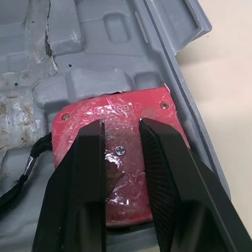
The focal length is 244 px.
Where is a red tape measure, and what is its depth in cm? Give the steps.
Location: (131, 113)
Opposite edges: (112, 94), (133, 223)
Size in pixels = sqrt((133 - 112)**2 + (223 - 94)**2) = 131 px
Real size ~ 5.4 cm
Depth = focal length * real size / size in pixels = 244 * 5.4 / 131 = 10.1 cm
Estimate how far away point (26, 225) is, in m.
0.103
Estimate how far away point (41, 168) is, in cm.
11.5
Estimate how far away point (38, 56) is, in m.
0.145
